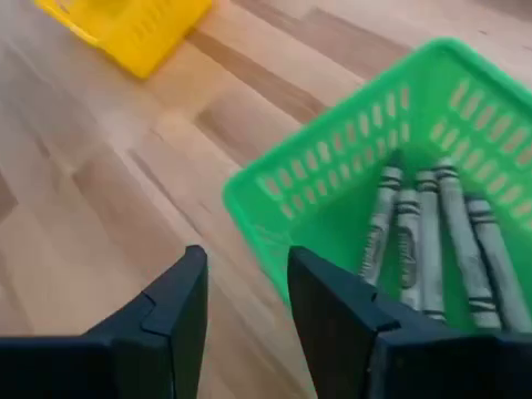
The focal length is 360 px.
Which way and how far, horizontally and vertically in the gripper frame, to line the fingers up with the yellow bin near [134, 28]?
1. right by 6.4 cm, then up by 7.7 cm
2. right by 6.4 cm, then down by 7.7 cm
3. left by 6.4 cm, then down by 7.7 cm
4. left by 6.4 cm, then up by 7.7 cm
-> 4
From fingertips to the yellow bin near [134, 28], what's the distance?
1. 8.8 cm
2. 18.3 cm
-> 2
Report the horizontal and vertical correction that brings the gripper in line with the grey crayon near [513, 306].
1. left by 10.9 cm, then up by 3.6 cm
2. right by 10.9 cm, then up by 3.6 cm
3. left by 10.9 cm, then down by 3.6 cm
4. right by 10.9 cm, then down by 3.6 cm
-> 4
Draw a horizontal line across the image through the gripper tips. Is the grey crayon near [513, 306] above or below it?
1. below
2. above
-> 1
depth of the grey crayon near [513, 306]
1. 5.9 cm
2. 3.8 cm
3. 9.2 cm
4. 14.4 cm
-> 4
